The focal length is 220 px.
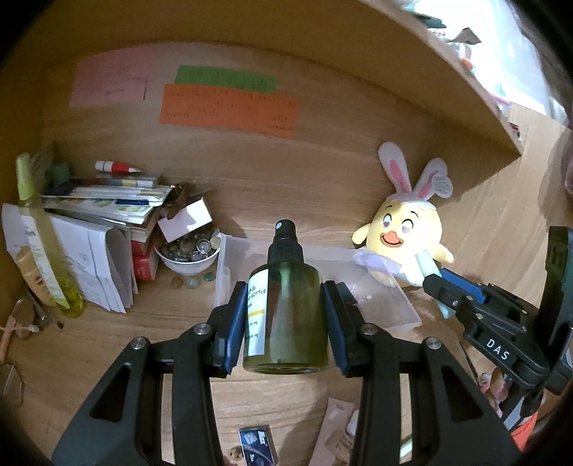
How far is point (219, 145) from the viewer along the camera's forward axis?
0.305 m

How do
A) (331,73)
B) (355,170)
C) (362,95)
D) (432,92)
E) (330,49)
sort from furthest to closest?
(355,170), (362,95), (331,73), (432,92), (330,49)

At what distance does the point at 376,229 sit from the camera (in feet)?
1.318

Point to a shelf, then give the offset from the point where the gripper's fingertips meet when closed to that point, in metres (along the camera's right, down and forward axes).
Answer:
(429, 71), offset (0.163, -0.215, 0.028)

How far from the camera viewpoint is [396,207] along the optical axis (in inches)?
14.49

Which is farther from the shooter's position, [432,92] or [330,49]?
[432,92]

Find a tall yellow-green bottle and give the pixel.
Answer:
(43, 244)

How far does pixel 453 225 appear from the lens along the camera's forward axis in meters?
0.351

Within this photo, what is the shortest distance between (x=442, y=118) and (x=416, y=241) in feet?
0.897

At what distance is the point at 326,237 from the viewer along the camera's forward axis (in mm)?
461

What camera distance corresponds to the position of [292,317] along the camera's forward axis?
84 millimetres

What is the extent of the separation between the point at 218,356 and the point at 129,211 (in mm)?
209

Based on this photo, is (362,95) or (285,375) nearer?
(285,375)

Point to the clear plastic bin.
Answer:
(379,298)

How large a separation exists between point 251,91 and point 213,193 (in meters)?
0.174

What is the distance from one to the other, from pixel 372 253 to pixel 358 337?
32.2cm

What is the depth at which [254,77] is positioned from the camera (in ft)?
0.850

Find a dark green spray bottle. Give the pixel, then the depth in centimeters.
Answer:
[286, 304], 8.8 centimeters

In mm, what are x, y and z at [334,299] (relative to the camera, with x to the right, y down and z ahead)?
(21, 30, 92)

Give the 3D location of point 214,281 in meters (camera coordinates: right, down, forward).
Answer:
(-0.113, 0.077, 0.327)

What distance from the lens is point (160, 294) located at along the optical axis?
10.76 inches
